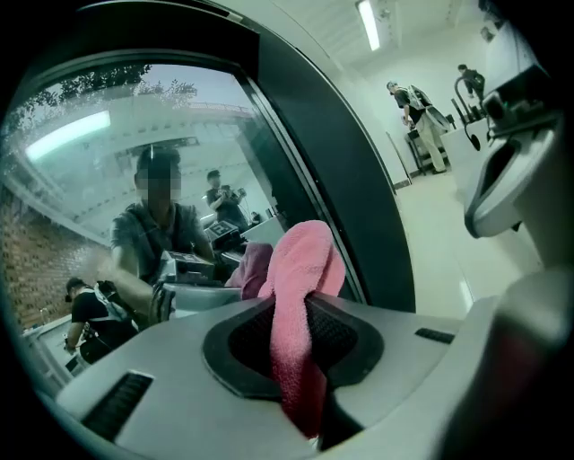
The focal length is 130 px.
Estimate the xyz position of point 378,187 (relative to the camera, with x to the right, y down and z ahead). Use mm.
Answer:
(117, -53, 154)

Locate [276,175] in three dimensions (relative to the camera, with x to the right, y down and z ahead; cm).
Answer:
(-2.1, -9.5, 23.5)

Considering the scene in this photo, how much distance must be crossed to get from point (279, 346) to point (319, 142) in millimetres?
235

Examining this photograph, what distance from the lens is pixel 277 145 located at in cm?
20.7

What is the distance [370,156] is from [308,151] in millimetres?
89

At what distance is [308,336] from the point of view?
0.277 feet

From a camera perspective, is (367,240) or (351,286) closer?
(367,240)

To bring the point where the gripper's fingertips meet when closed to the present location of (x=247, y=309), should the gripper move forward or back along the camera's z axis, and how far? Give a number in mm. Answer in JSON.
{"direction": "back", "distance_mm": 35}

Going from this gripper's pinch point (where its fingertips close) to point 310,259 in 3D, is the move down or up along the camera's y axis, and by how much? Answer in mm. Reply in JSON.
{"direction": "up", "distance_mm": 28}

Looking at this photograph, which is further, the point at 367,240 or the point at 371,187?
the point at 367,240

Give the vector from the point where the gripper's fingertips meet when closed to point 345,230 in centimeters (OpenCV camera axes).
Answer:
(8.4, -4.9, 9.6)

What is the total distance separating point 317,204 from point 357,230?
74 millimetres

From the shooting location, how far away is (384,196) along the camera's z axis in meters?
0.153

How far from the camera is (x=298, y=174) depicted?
0.689 ft

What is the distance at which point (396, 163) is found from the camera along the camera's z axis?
70.89 inches

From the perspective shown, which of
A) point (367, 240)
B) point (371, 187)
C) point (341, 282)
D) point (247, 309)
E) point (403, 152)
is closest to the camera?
point (247, 309)

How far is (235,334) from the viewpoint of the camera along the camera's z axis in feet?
0.183

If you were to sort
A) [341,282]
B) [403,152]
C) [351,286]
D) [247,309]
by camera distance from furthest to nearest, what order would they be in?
[403,152], [351,286], [341,282], [247,309]

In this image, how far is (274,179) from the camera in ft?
0.790

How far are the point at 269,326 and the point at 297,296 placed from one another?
1.23 inches

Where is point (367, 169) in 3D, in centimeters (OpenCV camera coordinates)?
(10.3, -7.6, 15.3)

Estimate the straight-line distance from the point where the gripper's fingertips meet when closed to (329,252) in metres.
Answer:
0.043

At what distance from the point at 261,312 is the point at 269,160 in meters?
0.234

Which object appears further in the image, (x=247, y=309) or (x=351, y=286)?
(x=351, y=286)

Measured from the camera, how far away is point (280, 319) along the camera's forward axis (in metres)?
0.085

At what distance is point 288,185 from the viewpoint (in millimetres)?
230

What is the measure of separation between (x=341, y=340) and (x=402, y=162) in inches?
110.84
